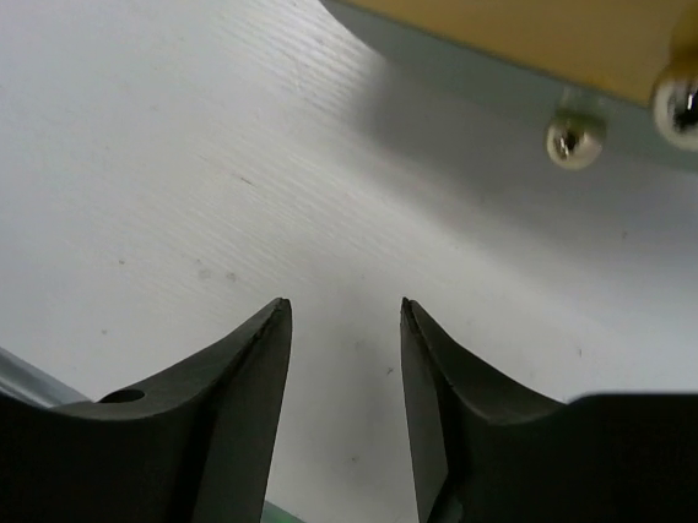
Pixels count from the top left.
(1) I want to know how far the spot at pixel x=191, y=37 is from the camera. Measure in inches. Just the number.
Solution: 9.8
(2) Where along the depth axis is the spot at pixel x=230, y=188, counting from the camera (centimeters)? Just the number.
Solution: 25.7
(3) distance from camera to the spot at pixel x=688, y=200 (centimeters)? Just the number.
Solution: 23.6
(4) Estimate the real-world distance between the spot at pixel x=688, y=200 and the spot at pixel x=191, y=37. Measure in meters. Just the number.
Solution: 0.268
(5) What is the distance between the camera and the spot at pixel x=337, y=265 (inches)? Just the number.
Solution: 10.1
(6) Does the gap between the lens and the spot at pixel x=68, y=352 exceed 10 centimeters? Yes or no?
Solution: yes
